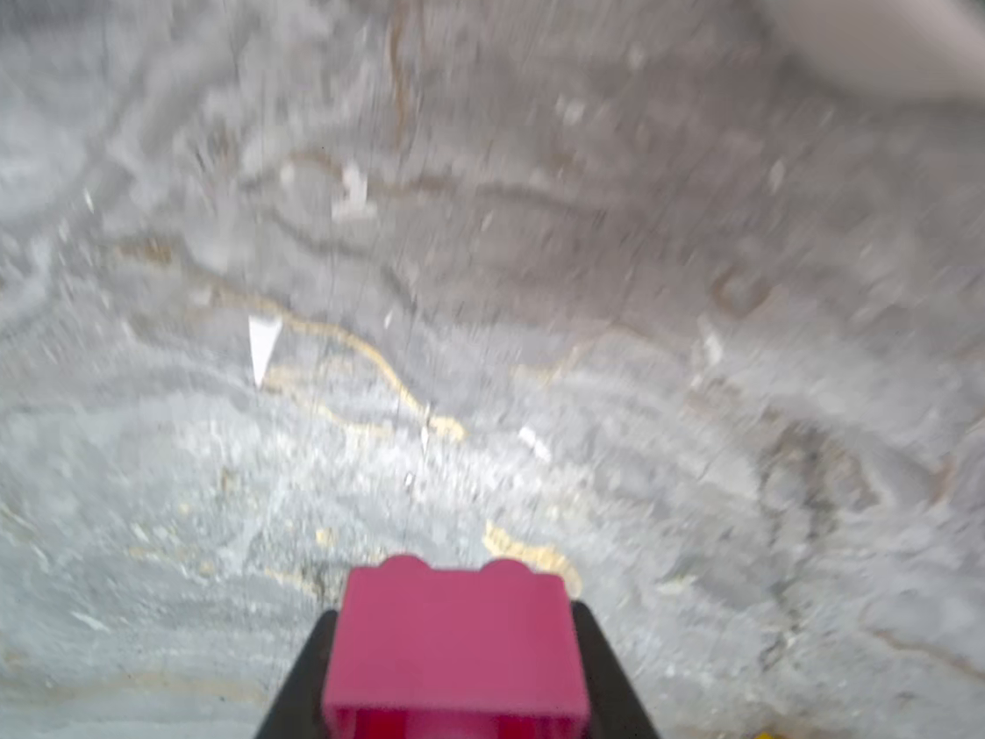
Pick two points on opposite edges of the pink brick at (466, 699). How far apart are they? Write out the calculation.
Physical span ≈ 3.1 cm
Edges: (323, 699), (587, 699)
Span in the image = 587 - 323 = 264 px
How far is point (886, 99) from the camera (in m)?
0.142
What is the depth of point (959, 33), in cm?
8.1
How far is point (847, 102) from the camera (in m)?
0.143
